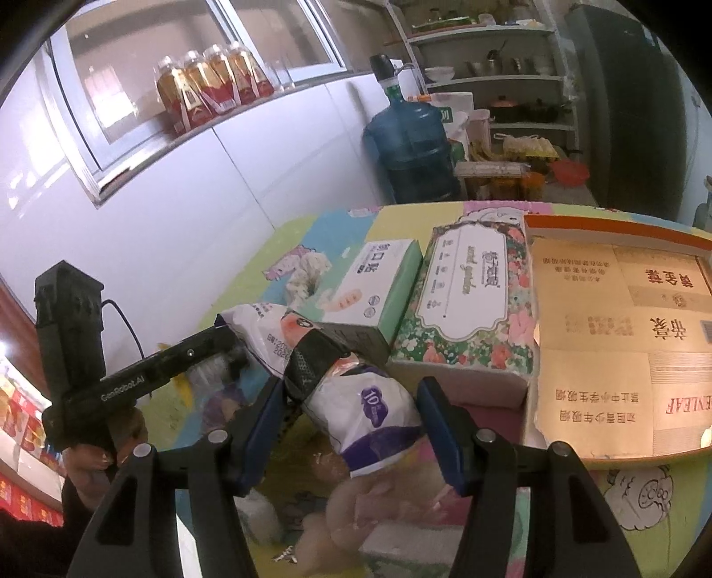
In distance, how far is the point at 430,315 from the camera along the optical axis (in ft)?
0.516

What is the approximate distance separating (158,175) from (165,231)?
0.320ft

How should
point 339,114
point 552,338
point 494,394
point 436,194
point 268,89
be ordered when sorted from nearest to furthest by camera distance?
point 494,394
point 552,338
point 268,89
point 339,114
point 436,194

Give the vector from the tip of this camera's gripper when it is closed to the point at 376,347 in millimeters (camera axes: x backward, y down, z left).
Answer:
(-44, -14, -13)

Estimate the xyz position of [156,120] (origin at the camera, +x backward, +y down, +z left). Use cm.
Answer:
(-32.8, -37.4, 38.4)

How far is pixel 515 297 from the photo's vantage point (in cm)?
14.3

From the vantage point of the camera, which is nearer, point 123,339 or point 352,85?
point 123,339

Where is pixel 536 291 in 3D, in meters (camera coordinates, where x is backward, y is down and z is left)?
(-0.197, -0.018, -0.158)

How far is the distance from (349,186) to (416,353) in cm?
72.6

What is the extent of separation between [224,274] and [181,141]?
0.263 meters

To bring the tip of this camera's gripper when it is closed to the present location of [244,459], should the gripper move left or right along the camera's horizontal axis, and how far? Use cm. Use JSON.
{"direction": "left", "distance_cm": 3.2}

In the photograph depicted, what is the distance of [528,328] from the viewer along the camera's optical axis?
0.430 feet

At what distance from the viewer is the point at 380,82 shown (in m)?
0.652

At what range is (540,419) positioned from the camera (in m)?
0.133

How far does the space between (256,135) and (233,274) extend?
0.302 metres

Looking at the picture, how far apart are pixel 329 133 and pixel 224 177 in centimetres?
38.6

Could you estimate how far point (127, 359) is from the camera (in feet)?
1.001

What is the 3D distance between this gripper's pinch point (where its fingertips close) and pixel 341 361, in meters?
0.021

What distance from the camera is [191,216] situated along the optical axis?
1.255 feet

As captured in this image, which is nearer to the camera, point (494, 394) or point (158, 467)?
point (158, 467)

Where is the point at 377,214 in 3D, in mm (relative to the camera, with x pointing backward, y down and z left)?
(-396, -147, -37)

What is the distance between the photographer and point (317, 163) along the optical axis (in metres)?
0.629

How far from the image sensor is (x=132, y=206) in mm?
290

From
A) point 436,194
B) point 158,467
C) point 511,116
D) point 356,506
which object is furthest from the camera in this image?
point 511,116

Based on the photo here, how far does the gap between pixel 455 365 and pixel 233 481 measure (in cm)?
11.5

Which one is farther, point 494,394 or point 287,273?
point 287,273

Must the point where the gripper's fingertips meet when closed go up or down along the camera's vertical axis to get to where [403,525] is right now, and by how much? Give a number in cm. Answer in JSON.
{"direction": "down", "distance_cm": 5.3}
